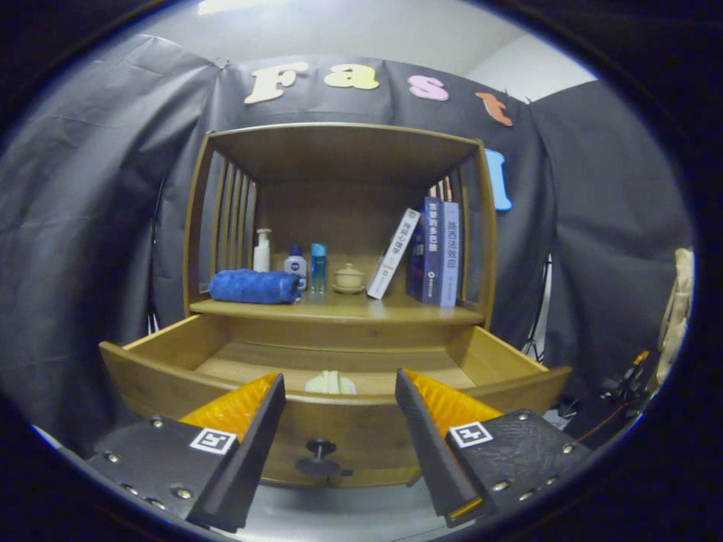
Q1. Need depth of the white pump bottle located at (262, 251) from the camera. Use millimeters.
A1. about 627 mm

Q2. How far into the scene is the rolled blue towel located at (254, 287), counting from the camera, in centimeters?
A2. about 41.9 cm

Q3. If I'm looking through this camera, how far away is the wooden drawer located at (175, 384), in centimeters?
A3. about 15.9 cm

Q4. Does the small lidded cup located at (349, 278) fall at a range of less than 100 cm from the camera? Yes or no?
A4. yes

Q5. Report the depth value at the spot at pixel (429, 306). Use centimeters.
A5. about 49.1 cm

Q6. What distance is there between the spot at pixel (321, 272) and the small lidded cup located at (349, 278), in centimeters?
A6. about 8.0 cm

